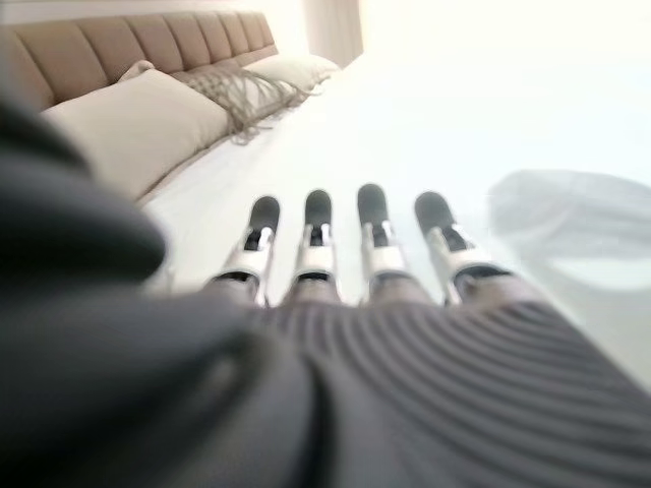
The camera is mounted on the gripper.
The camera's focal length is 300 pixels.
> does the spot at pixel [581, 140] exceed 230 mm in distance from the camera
yes
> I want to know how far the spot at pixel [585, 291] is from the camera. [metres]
0.216 m
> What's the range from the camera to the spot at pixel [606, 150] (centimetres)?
32.1 cm
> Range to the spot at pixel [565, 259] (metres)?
0.235 m
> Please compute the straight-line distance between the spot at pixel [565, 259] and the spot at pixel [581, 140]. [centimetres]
20.3 cm
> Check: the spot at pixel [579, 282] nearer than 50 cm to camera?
yes
